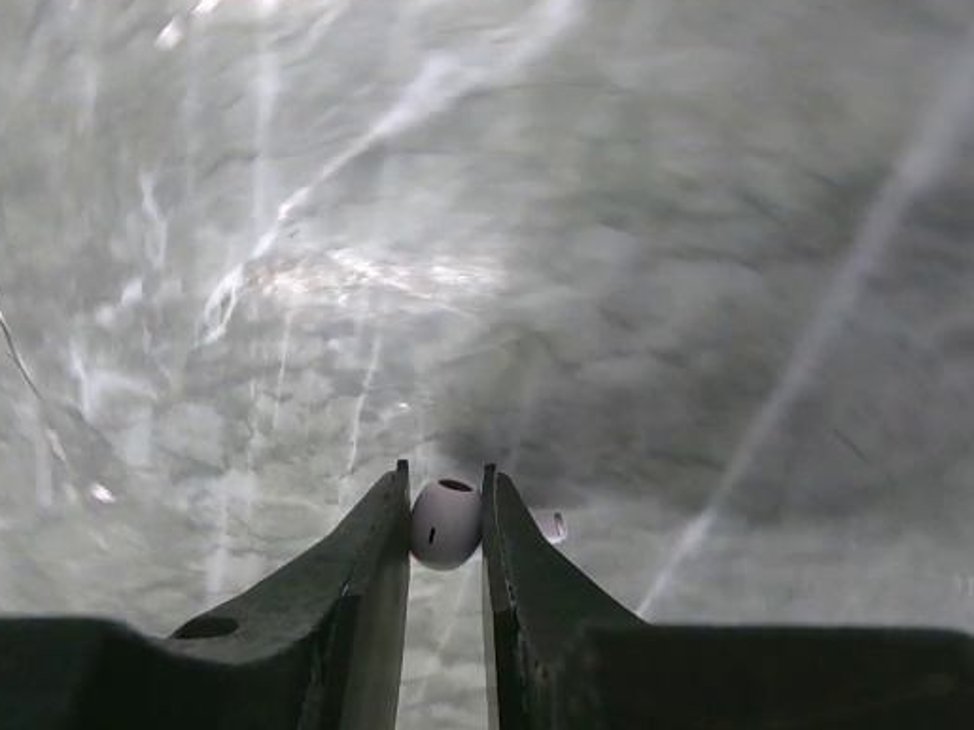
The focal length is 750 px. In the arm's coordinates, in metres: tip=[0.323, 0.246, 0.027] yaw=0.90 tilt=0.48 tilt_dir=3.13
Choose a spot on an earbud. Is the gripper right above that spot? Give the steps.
Earbud: at (445, 522)
Where the gripper would land: (446, 487)
Error right in the image ≈ 0.003 m
Error up in the image ≈ -0.003 m
Image right, in the arm's axes = (cos(yaw), sin(yaw)) = (cos(0.90), sin(0.90)) = (0.622, 0.783)
Image up, in the arm's axes = (-sin(yaw), cos(yaw)) = (-0.783, 0.622)
Move = error right × image right + error up × image up = 0.003 × (0.622, 0.783) + (-0.003) × (-0.783, 0.622) = (0.004, 0.000) m
Target = tip + move = (0.323, 0.246) + (0.004, 0.000) = (0.327, 0.246) m
Distance to move = √(0.004² + 0.000²) = 0.004 m
Lined up (within 0.02 m)? 0.004 < 0.02, so yes
